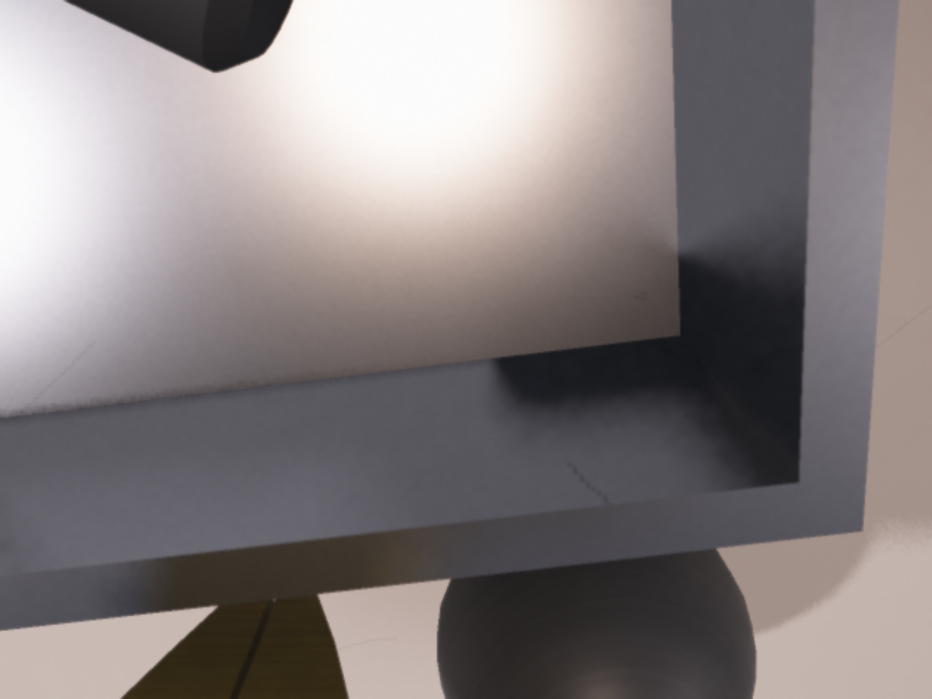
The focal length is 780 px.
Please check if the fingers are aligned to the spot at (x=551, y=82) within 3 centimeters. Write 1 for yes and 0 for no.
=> 0
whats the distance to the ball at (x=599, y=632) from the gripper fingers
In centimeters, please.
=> roughly 3.6 centimeters
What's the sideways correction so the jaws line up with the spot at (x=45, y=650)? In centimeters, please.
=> Approximately 4.5 centimeters left.
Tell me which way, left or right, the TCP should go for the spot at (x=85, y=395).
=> The answer is left.
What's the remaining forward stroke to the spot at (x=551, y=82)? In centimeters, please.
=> About 2.4 centimeters.
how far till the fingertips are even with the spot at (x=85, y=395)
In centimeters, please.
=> Roughly 2.4 centimeters ahead of the tips.
